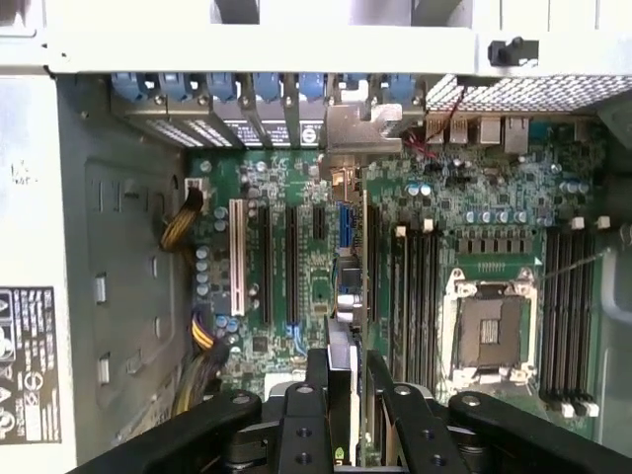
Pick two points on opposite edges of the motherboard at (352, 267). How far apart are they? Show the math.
Real size ≈ 31.8 cm
Opposite edges: (195, 259), (599, 281)
Apparent size = √((599 − 195)² + (281 − 259)²) = 405 px
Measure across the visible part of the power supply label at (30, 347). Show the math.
Real size ≈ 6.3 cm
Opposite edges: (30, 287), (30, 442)
Apparent size = 442 − 287 = 155 px
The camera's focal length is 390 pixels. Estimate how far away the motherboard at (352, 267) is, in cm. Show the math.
Depth = focal length × real size / apparent size = 390 × 31.8 / 405 = 30.6 cm
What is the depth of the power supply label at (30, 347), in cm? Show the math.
Depth = focal length × real size / apparent size = 390 × 6.3 / 155 = 15.9 cm
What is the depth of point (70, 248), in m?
0.15
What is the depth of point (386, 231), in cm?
30.0
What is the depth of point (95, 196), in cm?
17.3
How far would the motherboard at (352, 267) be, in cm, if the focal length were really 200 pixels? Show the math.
Depth = focal length × real size / apparent size = 200 × 31.8 / 405 = 15.7 cm
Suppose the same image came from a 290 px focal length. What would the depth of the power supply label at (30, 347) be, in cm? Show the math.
Depth = focal length × real size / apparent size = 290 × 6.3 / 155 = 11.8 cm
